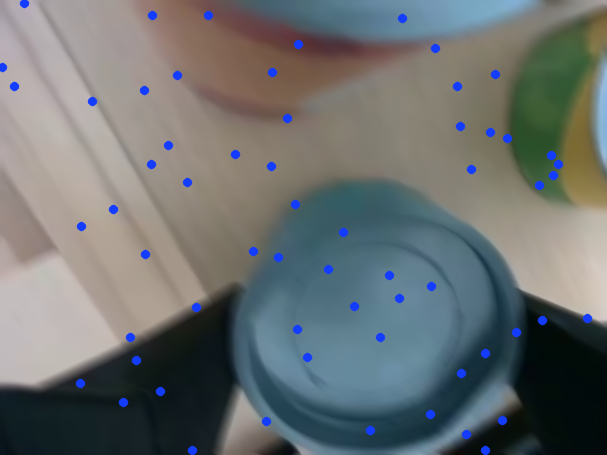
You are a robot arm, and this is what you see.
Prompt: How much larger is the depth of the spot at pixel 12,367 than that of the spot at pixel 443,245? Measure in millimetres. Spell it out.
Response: Eighty-two millimetres.

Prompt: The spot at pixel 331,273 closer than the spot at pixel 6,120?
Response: Yes.

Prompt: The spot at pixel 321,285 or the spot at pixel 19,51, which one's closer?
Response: The spot at pixel 321,285.

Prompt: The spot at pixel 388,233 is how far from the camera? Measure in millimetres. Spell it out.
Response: Eighty-six millimetres.

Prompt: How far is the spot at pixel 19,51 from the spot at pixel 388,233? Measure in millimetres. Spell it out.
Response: One hundred forty-nine millimetres.

